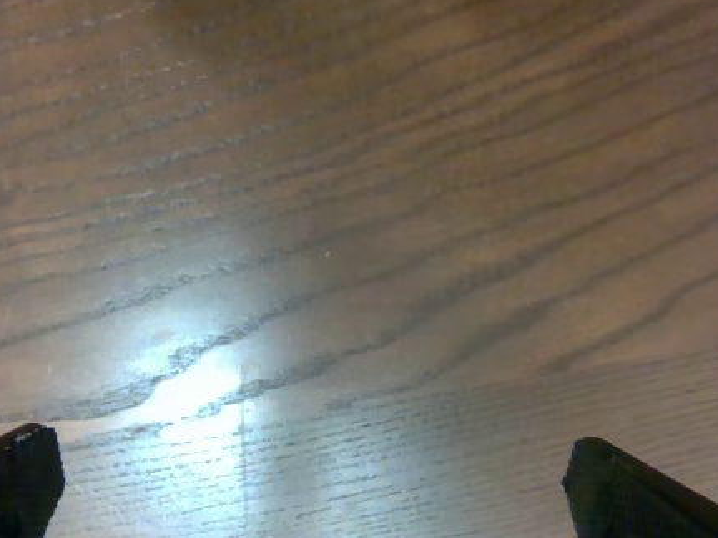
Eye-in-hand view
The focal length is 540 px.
Q: Camera distance of the spot at pixel x=580, y=231? I need it in m.
A: 0.185 metres
Q: Is the spot at pixel x=609, y=246 nearer to the point the photo was taken from than the spot at pixel x=19, y=127?
A: no
Q: Distance of the spot at pixel x=713, y=382 from camera < 0.4 metres?
A: yes
